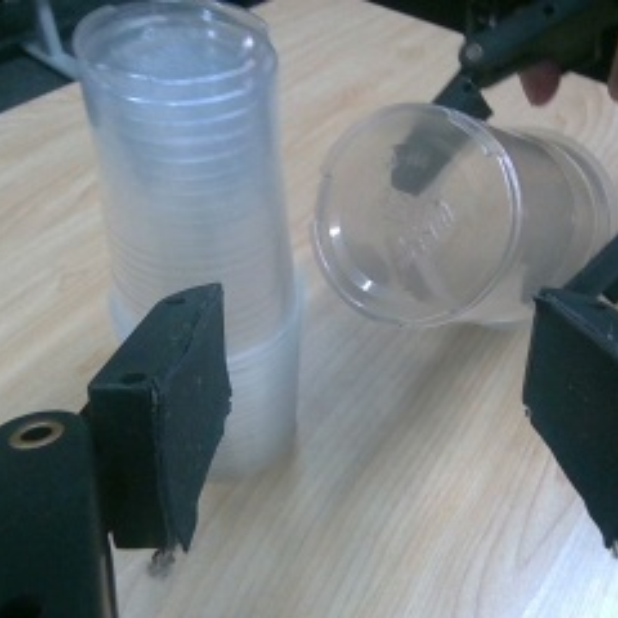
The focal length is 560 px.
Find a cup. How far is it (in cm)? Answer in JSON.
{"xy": [464, 217], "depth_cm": 11.9}
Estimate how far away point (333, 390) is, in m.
0.29
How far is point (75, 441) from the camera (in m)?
0.07
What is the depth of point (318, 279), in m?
0.35
